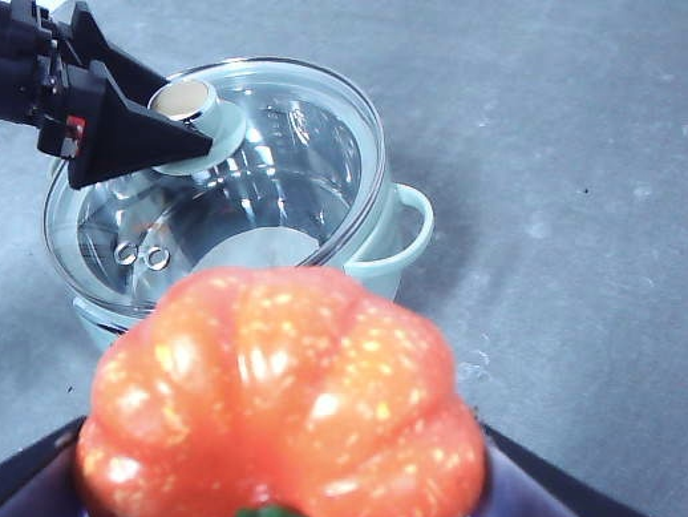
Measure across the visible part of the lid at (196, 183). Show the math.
Physical size ≈ 24.3 cm
Edge pixels: (45, 226), (381, 132)
Size in pixels = √((381 - 45)² + (226 - 132)²) = 349 px
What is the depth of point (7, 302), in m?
0.578
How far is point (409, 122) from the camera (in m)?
0.596
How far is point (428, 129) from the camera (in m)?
0.585
